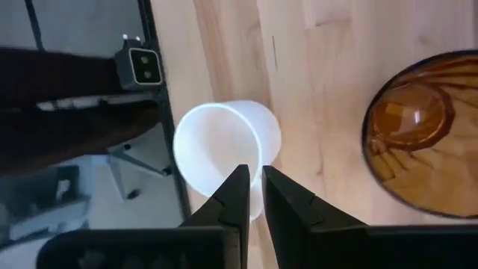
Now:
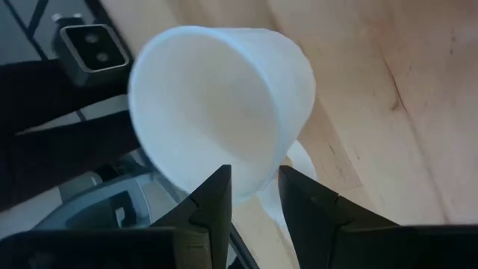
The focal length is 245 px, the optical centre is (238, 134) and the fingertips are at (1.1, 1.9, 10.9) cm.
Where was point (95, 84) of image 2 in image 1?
[134, 90]
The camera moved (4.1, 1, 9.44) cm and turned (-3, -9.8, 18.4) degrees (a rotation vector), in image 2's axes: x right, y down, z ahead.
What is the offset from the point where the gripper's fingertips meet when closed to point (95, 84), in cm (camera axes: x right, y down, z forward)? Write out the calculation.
In image 1: (134, 90)
Lens distortion: small
With the camera's turn undone = (134, 90) rotated by (3, 9.8, -18.4) degrees = (169, 107)
Shift in x = 169 − 95 = 74 px
Pixels from centre = 169 − 238 = -69 px
Depth = (focal length × move right − pixels from centre × move ahead) / shift = (245 × 4.1 − (-69) × 9.44) / 74 = (1004.5 − (-651.36)) / 74 = 1655.86 / 74 = 22.4 cm
Right of the camera ≈ -13.3 cm
Down from the camera ≈ -4.6 cm
Offset = (right, down, depth) − fingertips = (-13.3, -4.6, 22.4) − (1.1, 1.9, 10.9) = (-14.4, -6.5, 11.5) cm
Would the fingertips close on that exact spot? no
